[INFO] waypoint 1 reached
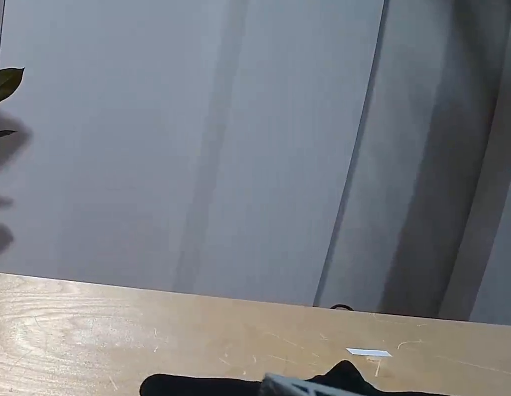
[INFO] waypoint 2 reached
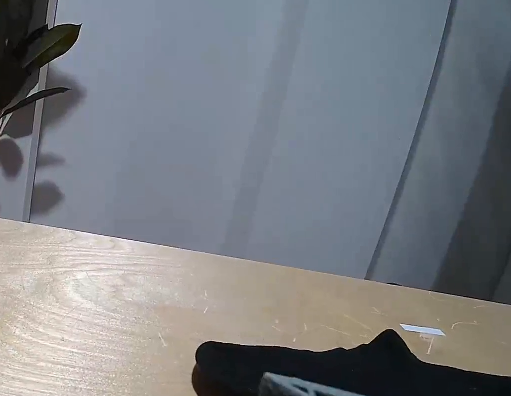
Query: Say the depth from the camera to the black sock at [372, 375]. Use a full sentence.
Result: The range from the camera to the black sock at [372, 375] is 0.34 m.
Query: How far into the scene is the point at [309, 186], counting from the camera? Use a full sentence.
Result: Relative to the camera, the point at [309, 186] sits at a depth of 1.82 m.
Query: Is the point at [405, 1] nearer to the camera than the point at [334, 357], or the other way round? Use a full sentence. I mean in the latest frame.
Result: Comparing the point at [334, 357] with the point at [405, 1], the nearer to the camera is the point at [334, 357].
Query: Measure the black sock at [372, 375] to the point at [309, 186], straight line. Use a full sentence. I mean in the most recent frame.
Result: The straight-line distance between the black sock at [372, 375] and the point at [309, 186] is 1.49 m.
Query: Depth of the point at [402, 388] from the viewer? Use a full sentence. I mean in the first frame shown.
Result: Measured from the camera, the point at [402, 388] is 0.41 m away.
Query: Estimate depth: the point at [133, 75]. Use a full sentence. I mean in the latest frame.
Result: Relative to the camera, the point at [133, 75] sits at a depth of 1.73 m.
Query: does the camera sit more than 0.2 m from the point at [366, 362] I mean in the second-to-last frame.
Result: yes
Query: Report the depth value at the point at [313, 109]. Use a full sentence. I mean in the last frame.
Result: The z-distance from the camera to the point at [313, 109] is 1.74 m.
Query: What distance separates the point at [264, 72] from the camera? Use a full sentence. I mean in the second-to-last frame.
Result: Seen from the camera, the point at [264, 72] lies at a depth of 1.73 m.
